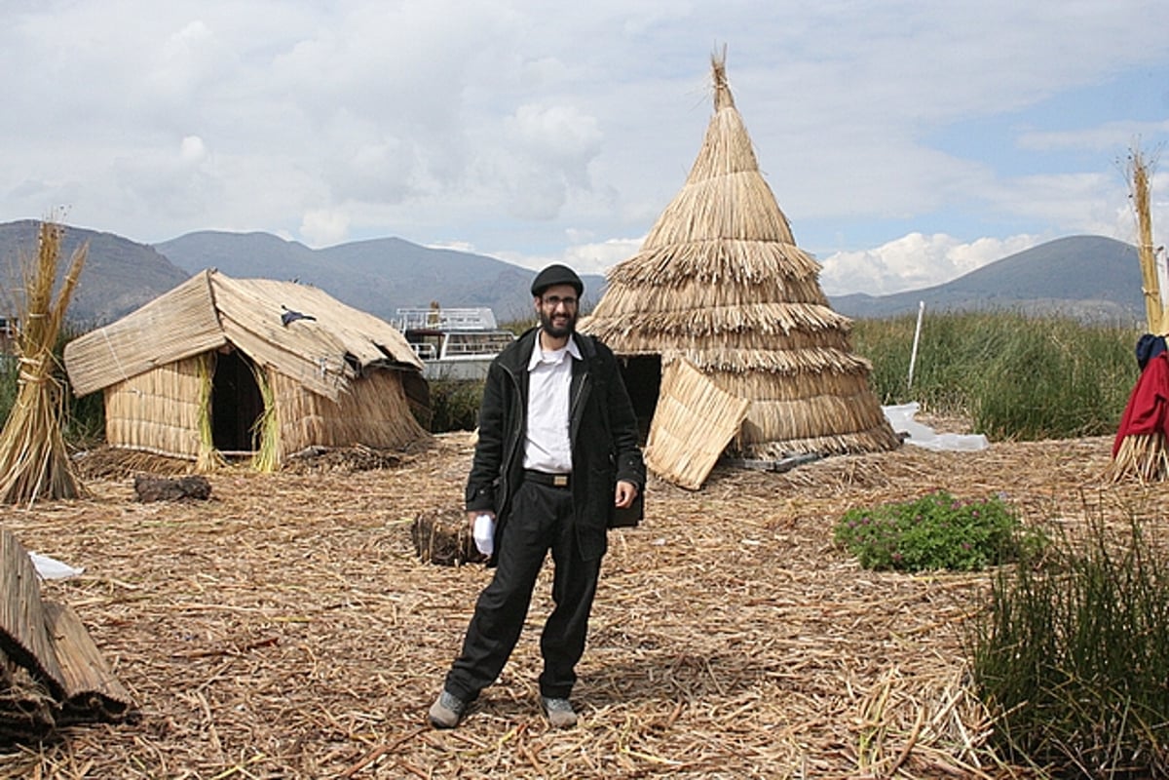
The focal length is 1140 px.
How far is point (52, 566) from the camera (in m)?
5.95
